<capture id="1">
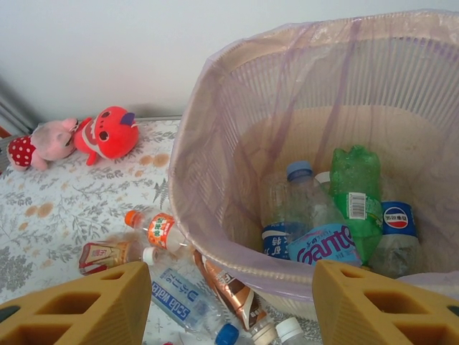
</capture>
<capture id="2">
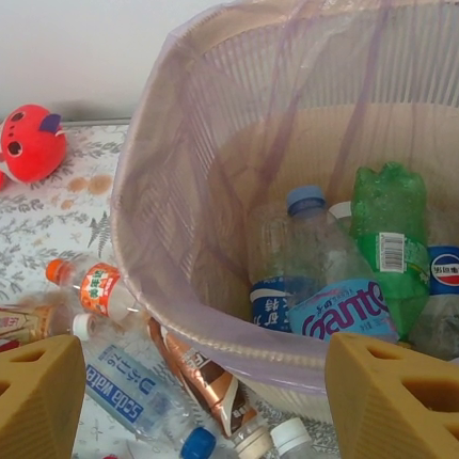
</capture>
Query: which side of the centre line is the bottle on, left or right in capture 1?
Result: right
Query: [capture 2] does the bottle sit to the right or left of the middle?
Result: right
